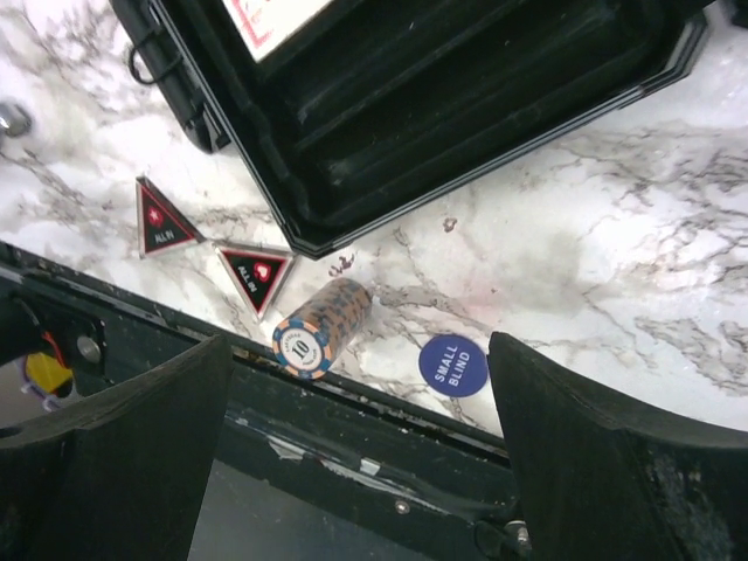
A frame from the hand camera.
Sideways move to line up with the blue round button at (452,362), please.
5.8 cm right

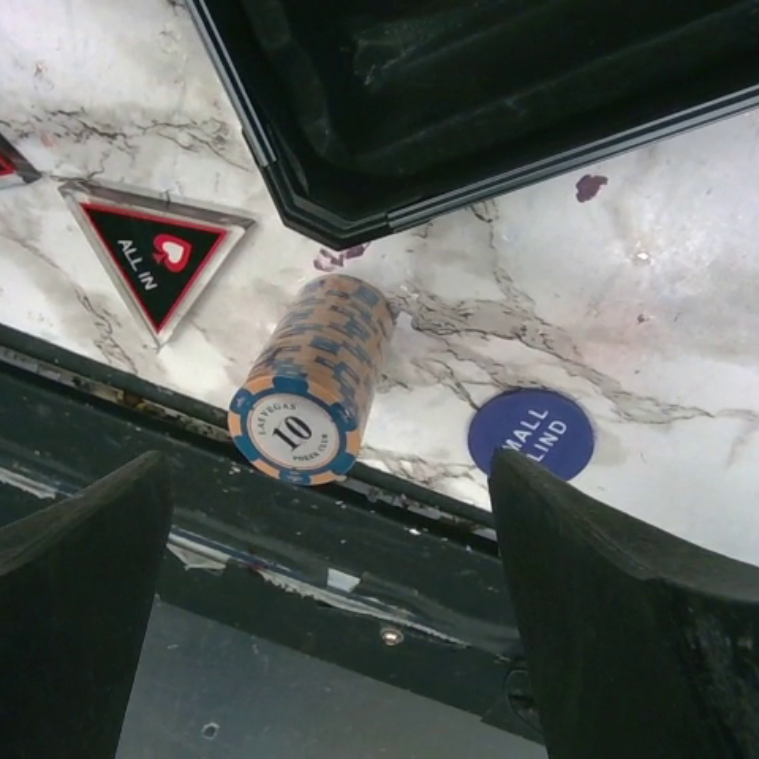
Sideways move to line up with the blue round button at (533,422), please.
7.5 cm right

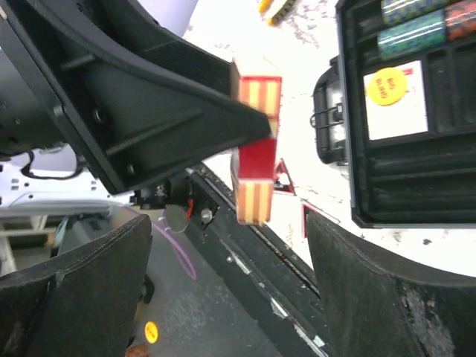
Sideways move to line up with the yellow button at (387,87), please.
19.9 cm right

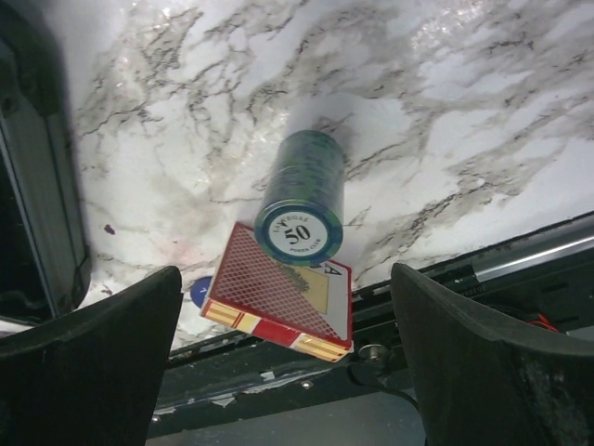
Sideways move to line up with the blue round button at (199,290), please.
7.6 cm left

